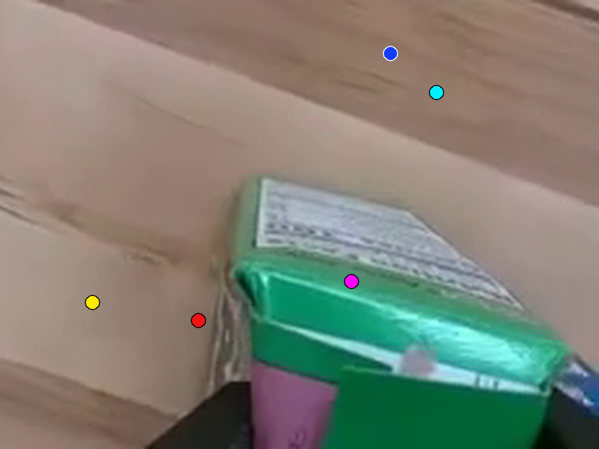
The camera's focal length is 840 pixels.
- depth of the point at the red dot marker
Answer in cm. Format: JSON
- {"estimate_cm": 22.0}
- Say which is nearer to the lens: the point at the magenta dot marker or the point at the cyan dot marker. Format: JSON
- {"estimate": "point at the magenta dot marker"}
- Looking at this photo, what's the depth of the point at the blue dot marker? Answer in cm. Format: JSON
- {"estimate_cm": 21.1}
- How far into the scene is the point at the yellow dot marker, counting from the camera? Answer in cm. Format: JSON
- {"estimate_cm": 21.9}
